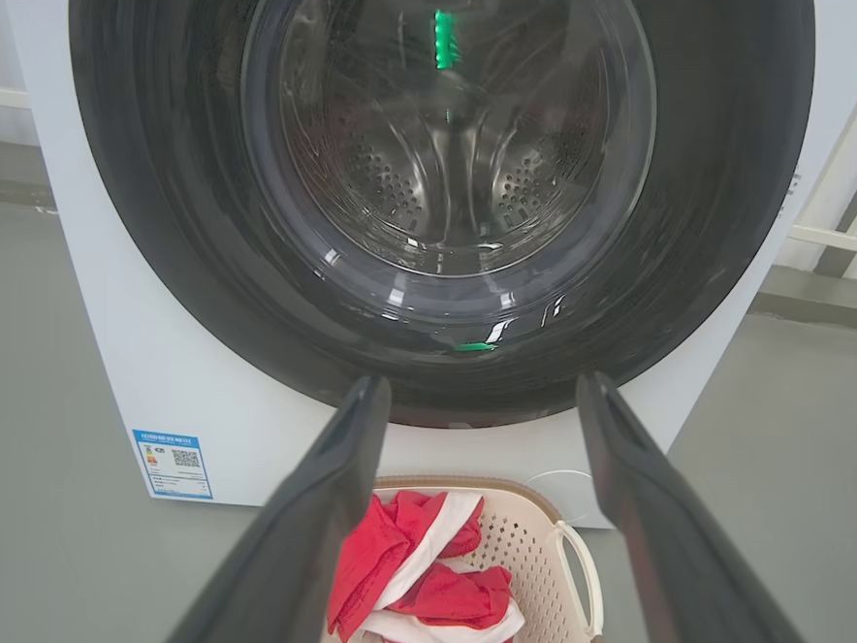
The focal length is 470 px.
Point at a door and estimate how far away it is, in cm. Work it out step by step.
Position in the image: (715, 213)
Opposite edges: (112, 200), (782, 200)
Size in the image = 782 - 112 = 670 px
Real size ~ 48.9 cm
Depth = focal length * real size / size in the image = 470 * 48.9 / 670 = 34.3 cm
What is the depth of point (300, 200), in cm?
39.5
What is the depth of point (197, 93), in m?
0.320
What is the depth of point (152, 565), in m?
0.510
